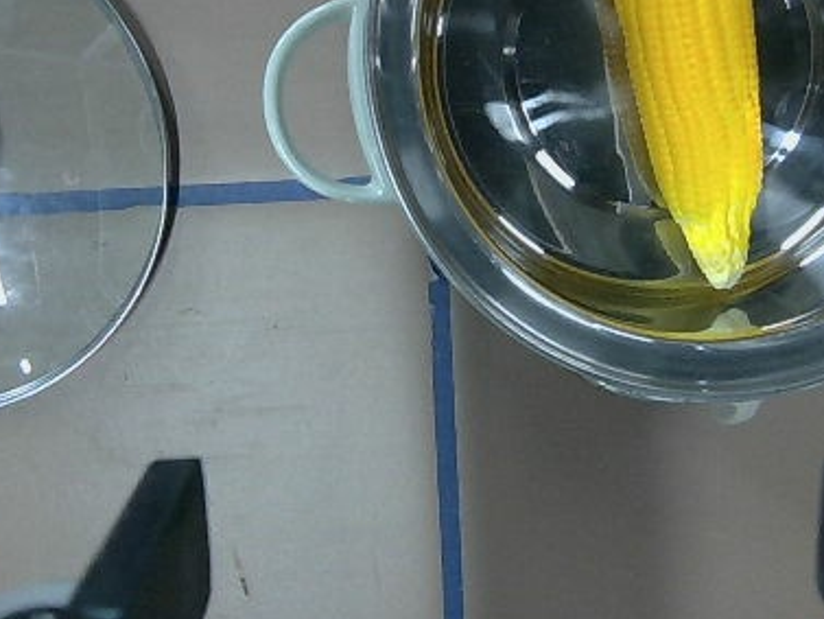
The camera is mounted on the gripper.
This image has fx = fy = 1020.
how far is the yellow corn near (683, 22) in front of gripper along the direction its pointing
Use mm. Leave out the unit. 233
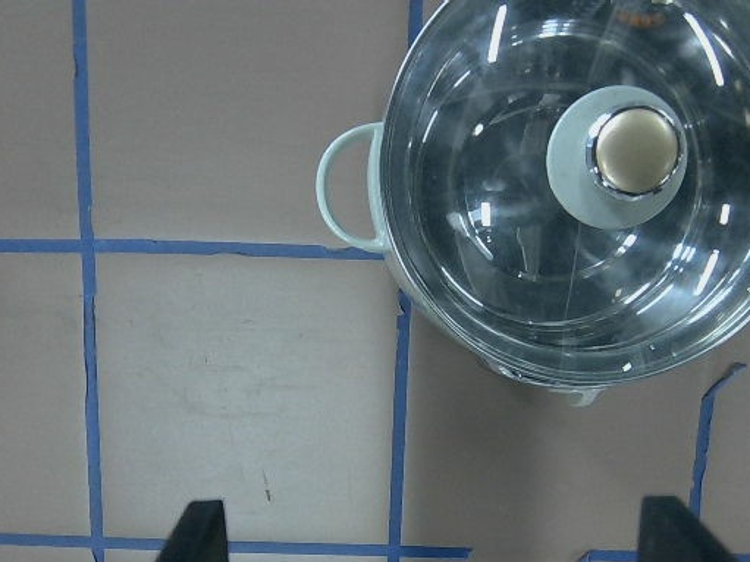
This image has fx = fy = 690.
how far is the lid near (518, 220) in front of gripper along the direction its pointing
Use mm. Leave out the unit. 316
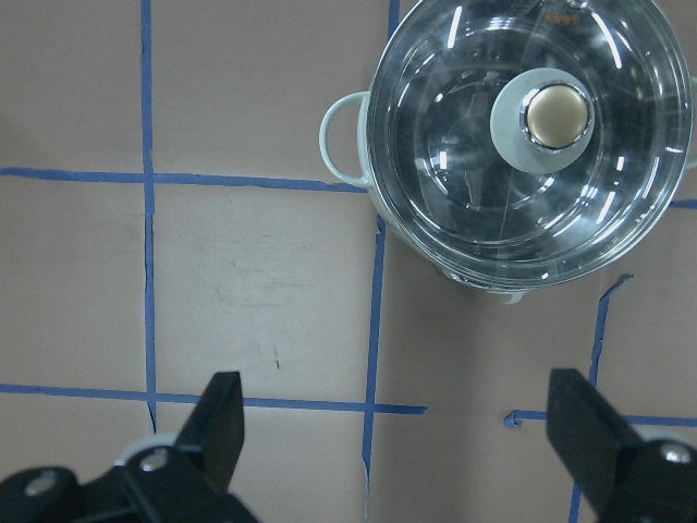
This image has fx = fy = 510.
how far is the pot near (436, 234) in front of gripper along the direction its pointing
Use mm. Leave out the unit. 256
